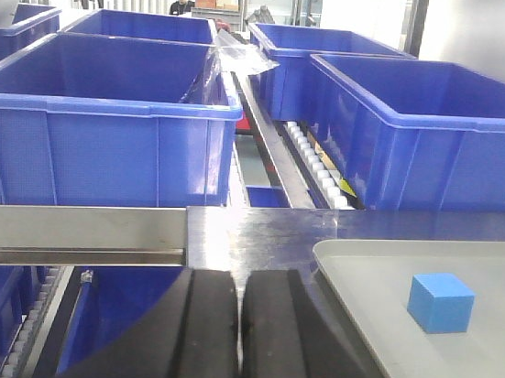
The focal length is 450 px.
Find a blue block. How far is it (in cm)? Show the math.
Location: (440, 303)
Edges: (441, 273), (441, 333)
Size in pixels = 333 - 273 = 60 px
Real size ≈ 5.0 cm
Distance = focal length * real size / size in pixels = 450 * 5.0 / 60 = 37.5 cm
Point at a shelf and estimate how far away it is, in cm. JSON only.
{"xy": [65, 234], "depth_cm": 62.4}
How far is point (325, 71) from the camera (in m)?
0.861
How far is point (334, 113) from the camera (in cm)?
86.3
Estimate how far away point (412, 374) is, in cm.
32.2
